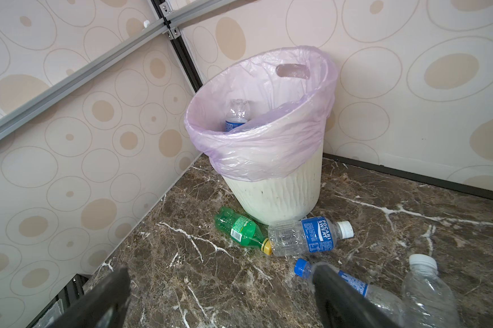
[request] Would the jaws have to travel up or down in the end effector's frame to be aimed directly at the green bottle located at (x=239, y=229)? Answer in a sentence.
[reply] In the tool frame, the vertical direction toward the green bottle located at (x=239, y=229) is down.
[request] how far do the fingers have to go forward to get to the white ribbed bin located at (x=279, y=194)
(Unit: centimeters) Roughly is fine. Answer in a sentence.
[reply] To be level with the white ribbed bin located at (x=279, y=194), the gripper must still advance 25 cm.
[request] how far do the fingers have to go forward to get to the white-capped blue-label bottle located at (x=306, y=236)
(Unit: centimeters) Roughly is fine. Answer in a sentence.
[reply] To be level with the white-capped blue-label bottle located at (x=306, y=236), the gripper must still advance 22 cm.
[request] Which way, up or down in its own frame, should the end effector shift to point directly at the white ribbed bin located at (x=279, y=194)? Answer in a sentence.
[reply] In the gripper's own frame, the vertical direction toward the white ribbed bin located at (x=279, y=194) is down.
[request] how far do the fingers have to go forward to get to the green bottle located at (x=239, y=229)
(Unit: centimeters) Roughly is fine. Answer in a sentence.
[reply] To be level with the green bottle located at (x=239, y=229), the gripper must still advance 27 cm.
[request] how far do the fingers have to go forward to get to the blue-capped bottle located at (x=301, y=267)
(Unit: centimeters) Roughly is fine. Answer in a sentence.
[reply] To be level with the blue-capped bottle located at (x=301, y=267), the gripper must still advance 18 cm.
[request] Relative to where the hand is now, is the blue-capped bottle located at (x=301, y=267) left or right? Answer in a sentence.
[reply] With respect to the fingers, the blue-capped bottle located at (x=301, y=267) is located on the right.
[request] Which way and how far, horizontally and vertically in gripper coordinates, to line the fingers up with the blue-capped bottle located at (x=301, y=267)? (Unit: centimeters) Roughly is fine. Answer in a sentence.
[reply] Aligning the claw with the blue-capped bottle located at (x=301, y=267) in the gripper frame takes 16 cm right and 24 cm down.
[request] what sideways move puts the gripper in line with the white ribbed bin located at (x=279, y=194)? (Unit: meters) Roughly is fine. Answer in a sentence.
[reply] Relative to the jaws, the side-to-side position of the white ribbed bin located at (x=279, y=194) is 0.12 m right.
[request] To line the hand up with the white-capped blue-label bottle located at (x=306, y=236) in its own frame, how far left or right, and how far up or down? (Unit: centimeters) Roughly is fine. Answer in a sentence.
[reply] In the gripper's frame, pointing the fingers straight at the white-capped blue-label bottle located at (x=306, y=236) calls for a shift of 17 cm right and 20 cm down.
